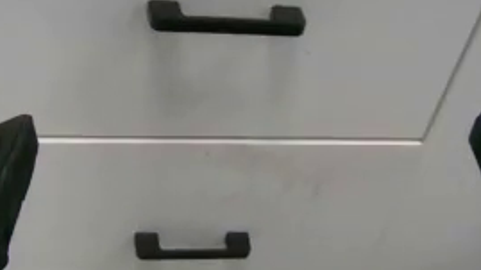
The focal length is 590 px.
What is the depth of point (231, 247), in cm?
52.3
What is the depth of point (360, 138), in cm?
48.1
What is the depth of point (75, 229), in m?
0.49
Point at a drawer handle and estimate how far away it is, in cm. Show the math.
Location: (168, 18)
Edge pixels: (148, 15), (304, 22)
Span in pixels = √((304 − 148)² + (22 − 15)²) = 156 px
Actual span ≈ 10.1 cm
Distance from the camera = focal length × actual span / span in pixels = 590 × 10.1 / 156 = 38.2 cm
